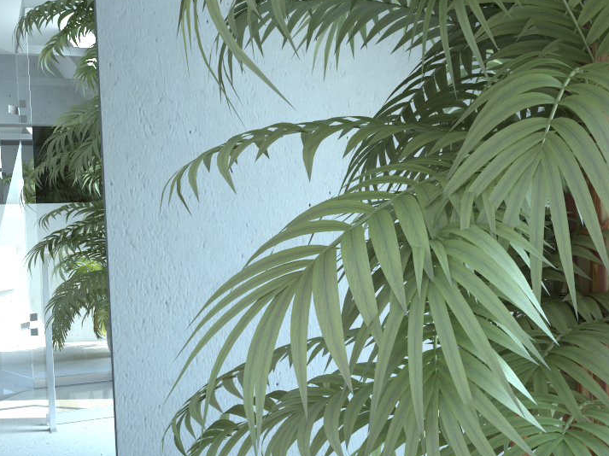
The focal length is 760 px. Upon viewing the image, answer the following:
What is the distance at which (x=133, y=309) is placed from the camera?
1.67 m

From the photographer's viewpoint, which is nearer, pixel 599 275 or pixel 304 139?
pixel 599 275

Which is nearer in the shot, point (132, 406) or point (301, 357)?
point (301, 357)

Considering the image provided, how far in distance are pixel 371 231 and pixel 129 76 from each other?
4.14 feet

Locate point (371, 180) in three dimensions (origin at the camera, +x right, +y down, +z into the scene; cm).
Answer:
(5, -4, 63)

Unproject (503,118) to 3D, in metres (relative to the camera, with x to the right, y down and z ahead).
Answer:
(0.15, -0.08, 0.58)

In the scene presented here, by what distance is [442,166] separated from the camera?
1000 mm

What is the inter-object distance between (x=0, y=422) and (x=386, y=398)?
1.31 metres

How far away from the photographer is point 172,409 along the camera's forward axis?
5.59 feet

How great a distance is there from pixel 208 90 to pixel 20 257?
1.82 ft

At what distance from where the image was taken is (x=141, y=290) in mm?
1682

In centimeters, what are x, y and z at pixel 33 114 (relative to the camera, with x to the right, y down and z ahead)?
(-57, -24, 161)

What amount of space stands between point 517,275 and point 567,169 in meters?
0.09

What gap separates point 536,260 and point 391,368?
0.13 m

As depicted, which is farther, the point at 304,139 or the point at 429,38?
the point at 429,38

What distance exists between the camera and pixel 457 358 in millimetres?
474

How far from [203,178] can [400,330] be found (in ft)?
4.06

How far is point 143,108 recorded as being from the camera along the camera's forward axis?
1.69m

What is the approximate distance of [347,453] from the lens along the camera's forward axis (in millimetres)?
1875

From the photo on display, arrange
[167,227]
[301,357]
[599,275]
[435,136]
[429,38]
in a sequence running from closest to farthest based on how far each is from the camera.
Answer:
[301,357] → [435,136] → [599,275] → [429,38] → [167,227]

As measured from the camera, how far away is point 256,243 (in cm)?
179

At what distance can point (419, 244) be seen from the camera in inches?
20.7

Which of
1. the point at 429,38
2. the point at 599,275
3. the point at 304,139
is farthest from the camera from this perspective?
the point at 429,38
